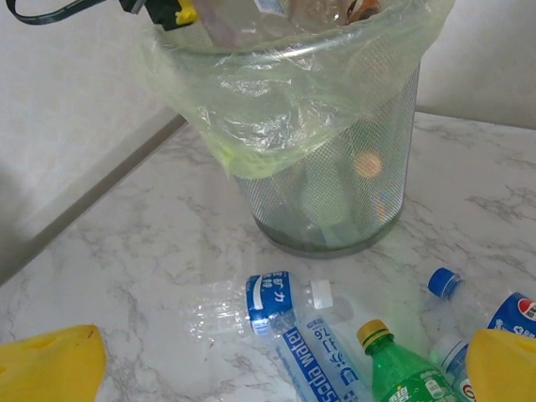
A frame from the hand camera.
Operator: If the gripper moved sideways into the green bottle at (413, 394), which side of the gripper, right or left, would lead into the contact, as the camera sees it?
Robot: Right.
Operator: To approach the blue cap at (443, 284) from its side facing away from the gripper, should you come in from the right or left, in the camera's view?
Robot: Right.
